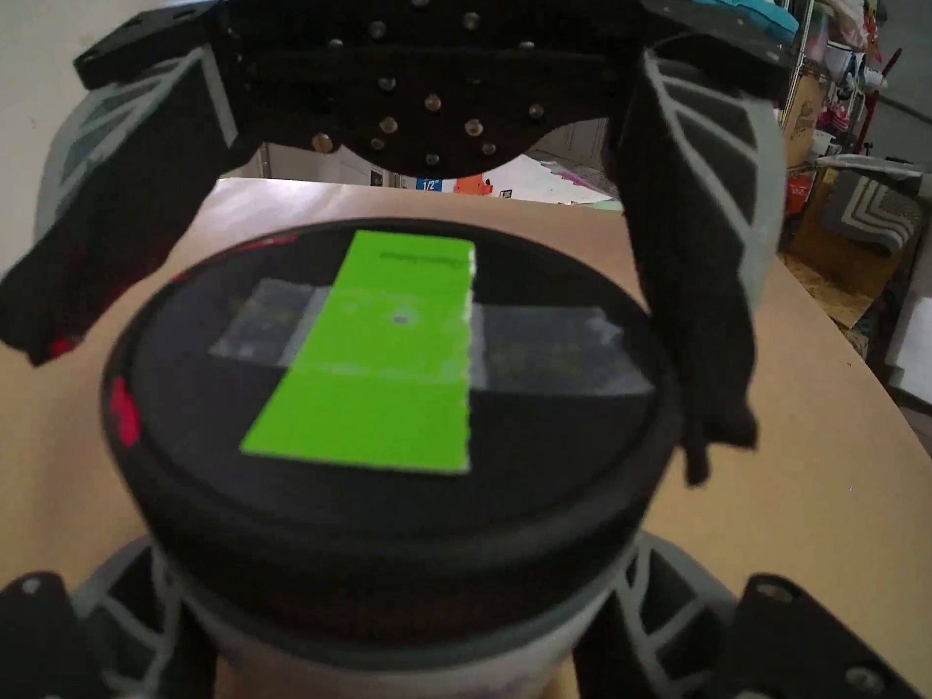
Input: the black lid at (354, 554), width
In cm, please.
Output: 6.9
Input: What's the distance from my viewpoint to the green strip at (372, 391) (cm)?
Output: 5.8
